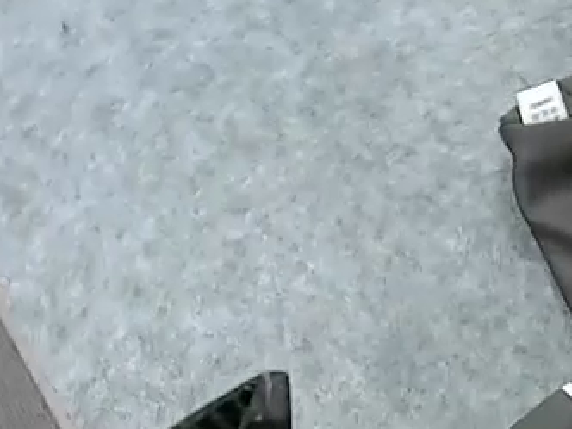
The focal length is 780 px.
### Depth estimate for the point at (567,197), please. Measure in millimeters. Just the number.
282

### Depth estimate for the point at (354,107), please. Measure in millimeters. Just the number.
329

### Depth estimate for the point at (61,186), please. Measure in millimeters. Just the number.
370

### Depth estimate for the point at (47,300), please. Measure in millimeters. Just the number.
351

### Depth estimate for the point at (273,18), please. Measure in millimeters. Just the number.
360

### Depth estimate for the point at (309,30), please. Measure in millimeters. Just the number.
350

